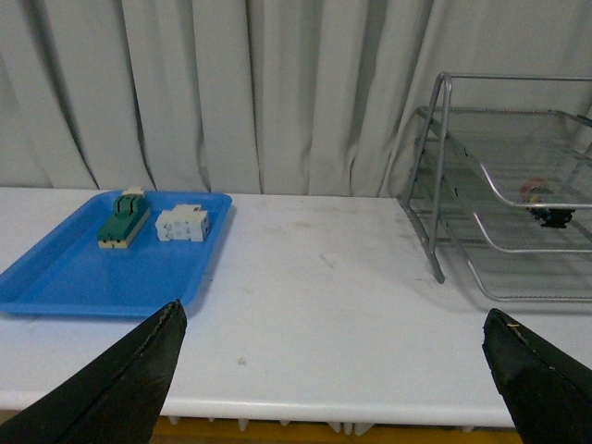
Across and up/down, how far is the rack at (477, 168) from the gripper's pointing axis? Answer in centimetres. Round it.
20 to the right and 8 down
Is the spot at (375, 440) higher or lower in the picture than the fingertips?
lower
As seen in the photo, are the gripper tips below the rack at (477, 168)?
yes
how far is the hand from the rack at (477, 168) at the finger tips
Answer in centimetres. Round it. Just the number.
39
